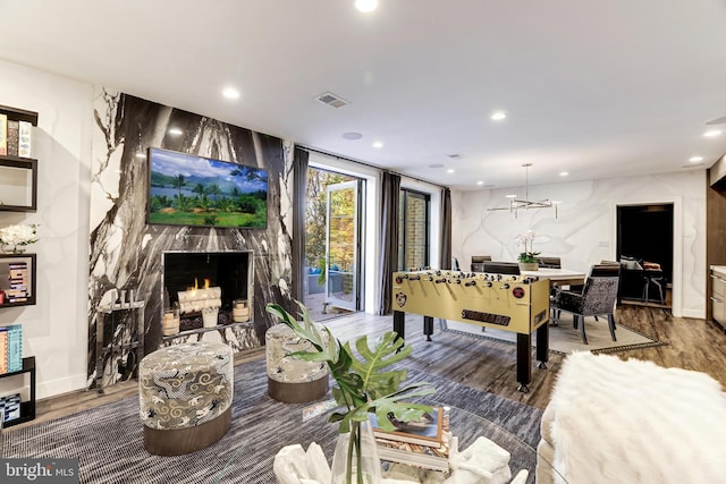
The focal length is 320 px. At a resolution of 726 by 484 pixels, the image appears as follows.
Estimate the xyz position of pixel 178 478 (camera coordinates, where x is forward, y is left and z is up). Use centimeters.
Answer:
(172, 99, -128)

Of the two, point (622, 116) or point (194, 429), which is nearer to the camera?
point (194, 429)

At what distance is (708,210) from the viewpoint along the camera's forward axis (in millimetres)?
5453

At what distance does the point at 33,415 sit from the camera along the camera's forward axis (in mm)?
2295

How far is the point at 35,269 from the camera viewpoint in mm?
2402

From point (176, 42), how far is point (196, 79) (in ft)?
1.76

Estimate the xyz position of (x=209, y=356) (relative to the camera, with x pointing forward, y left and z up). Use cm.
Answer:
(216, 104, -77)

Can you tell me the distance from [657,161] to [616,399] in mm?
5984

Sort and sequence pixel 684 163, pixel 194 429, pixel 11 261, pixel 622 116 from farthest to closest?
pixel 684 163, pixel 622 116, pixel 11 261, pixel 194 429

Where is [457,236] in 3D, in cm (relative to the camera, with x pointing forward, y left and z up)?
(838, -249, 15)

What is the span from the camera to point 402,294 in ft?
12.5

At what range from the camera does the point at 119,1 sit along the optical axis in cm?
181

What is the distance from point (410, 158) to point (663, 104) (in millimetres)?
2973

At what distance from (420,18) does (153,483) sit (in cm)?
301

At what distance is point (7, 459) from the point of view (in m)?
1.79

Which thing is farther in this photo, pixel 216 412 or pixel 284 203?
pixel 284 203

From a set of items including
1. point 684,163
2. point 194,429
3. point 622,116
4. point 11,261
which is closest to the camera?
point 194,429

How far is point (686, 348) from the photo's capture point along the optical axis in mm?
3938

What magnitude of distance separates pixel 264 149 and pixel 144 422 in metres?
3.15

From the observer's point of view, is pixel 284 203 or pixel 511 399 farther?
pixel 284 203

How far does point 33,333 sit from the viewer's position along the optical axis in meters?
2.56

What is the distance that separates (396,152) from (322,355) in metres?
4.38

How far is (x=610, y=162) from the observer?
5.25 meters
